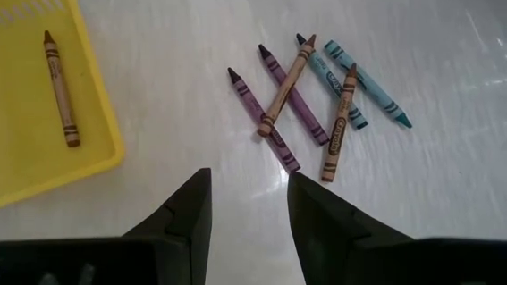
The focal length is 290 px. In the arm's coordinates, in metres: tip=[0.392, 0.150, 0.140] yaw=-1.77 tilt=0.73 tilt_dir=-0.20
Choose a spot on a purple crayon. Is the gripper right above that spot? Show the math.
Purple crayon: pixel (279, 146)
Spot straight below the gripper: (240, 212)
Offset right in the picture ~ 0.029 m
Offset up in the picture ~ 0.047 m
Picture right, in the arm's axes = (cos(yaw), sin(yaw)) = (cos(-1.77), sin(-1.77)) = (-0.198, -0.980)
Picture up, in the arm's axes = (-sin(yaw), cos(yaw)) = (0.980, -0.198)
Move = offset right * picture right + offset up * picture up = 0.029 * (-0.198, -0.980) + 0.047 * (0.980, -0.198) = (0.040, -0.038) m
Target = tip + move = (0.392, 0.150) + (0.040, -0.038) = (0.432, 0.112) m
Length of the move = sqrt(0.040**2 + (-0.038)**2) = 0.055 m
Lined up (within 0.02 m)? 0.055 >= 0.02, so no
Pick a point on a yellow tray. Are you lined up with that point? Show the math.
Yellow tray: pixel (4, 159)
Spot straight below the gripper: (240, 212)
Offset right in the picture ~ -0.168 m
Offset up in the picture ~ 0.034 m
Picture right, in the arm's axes = (cos(yaw), sin(yaw)) = (cos(-1.77), sin(-1.77)) = (-0.198, -0.980)
Picture up, in the arm's axes = (-sin(yaw), cos(yaw)) = (0.980, -0.198)
Move = offset right * picture right + offset up * picture up = -0.168 * (-0.198, -0.980) + 0.034 * (0.980, -0.198) = (0.067, 0.158) m
Target = tip + move = (0.392, 0.150) + (0.067, 0.158) = (0.459, 0.308) m
Length of the move = sqrt(0.067**2 + 0.158**2) = 0.172 m
Lined up (within 0.02 m)? 0.172 >= 0.02, so no
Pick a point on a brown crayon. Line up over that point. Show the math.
Brown crayon: pixel (307, 49)
Spot straight below the gripper: (240, 212)
Offset right in the picture ~ 0.055 m
Offset up in the picture ~ 0.125 m
Picture right, in the arm's axes = (cos(yaw), sin(yaw)) = (cos(-1.77), sin(-1.77)) = (-0.198, -0.980)
Picture up, in the arm's axes = (-sin(yaw), cos(yaw)) = (0.980, -0.198)
Move = offset right * picture right + offset up * picture up = 0.055 * (-0.198, -0.980) + 0.125 * (0.980, -0.198) = (0.112, -0.079) m
Target = tip + move = (0.392, 0.150) + (0.112, -0.079) = (0.504, 0.071) m
Length of the move = sqrt(0.112**2 + (-0.079)**2) = 0.137 m
Lined up already (within 0.02 m)? 0.137 >= 0.02, so no
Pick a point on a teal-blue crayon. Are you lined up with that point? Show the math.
Teal-blue crayon: pixel (333, 48)
Spot straight below the gripper: (240, 212)
Offset right in the picture ~ 0.078 m
Offset up in the picture ~ 0.129 m
Picture right, in the arm's axes = (cos(yaw), sin(yaw)) = (cos(-1.77), sin(-1.77)) = (-0.198, -0.980)
Picture up, in the arm's axes = (-sin(yaw), cos(yaw)) = (0.980, -0.198)
Move = offset right * picture right + offset up * picture up = 0.078 * (-0.198, -0.980) + 0.129 * (0.980, -0.198) = (0.111, -0.102) m
Target = tip + move = (0.392, 0.150) + (0.111, -0.102) = (0.503, 0.048) m
Length of the move = sqrt(0.111**2 + (-0.102)**2) = 0.151 m
Lined up (within 0.02 m)? 0.151 >= 0.02, so no
